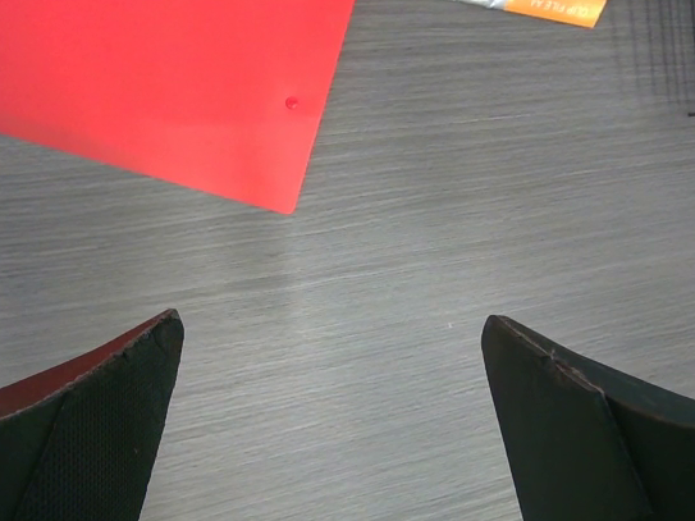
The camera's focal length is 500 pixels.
Is it the point at (182, 284) or the point at (113, 392) that's closer to the camera?
the point at (113, 392)
I want to know how far the point at (324, 9) is from the camera. Answer in cm.
33.4cm
Next, the distance between the point at (35, 260) and the point at (113, 392). Answer in cm.
26.1cm
am i right that the point at (35, 260) is further from camera than the point at (306, 511)
(Y/N)
N
